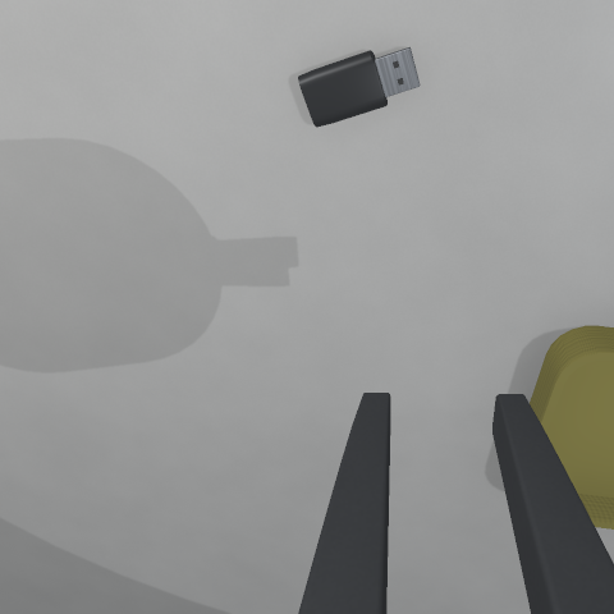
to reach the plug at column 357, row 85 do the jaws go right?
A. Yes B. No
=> B
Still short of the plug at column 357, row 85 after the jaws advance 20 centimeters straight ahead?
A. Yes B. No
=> B
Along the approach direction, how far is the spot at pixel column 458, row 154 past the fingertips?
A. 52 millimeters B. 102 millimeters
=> B
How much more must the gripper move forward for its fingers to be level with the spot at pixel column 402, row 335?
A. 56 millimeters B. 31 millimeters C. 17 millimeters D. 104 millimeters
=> D
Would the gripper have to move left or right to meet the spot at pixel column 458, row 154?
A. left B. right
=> B
